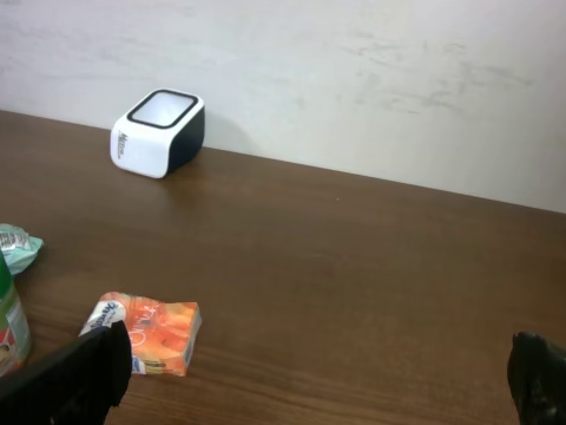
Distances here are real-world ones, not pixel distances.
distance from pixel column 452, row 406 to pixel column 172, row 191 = 15.6 in
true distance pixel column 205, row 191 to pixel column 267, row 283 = 7.7 in
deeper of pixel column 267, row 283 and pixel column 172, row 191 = pixel column 172, row 191
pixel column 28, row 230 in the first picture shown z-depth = 16.1 in
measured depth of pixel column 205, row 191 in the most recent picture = 20.4 in
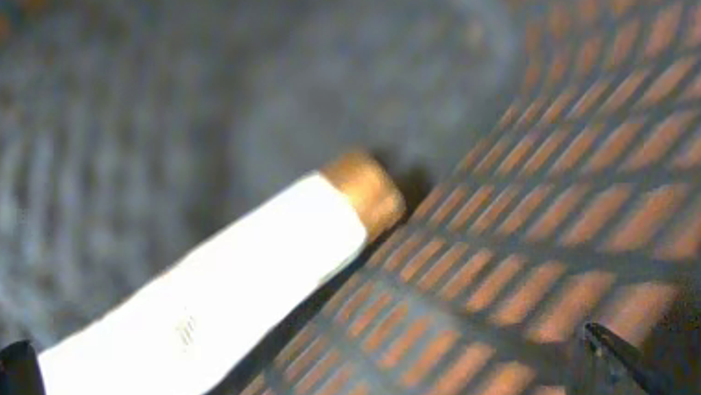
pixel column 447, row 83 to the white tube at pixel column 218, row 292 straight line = 7.5 in
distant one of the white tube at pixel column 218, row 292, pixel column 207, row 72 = pixel column 207, row 72
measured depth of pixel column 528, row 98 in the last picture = 13.7 in
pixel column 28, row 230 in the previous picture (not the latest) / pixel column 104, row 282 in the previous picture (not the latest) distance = 4.8 in
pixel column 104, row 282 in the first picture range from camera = 13.9 in
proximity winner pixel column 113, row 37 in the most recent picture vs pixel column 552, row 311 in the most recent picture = pixel column 552, row 311 in the most recent picture
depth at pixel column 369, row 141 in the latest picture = 14.3 in
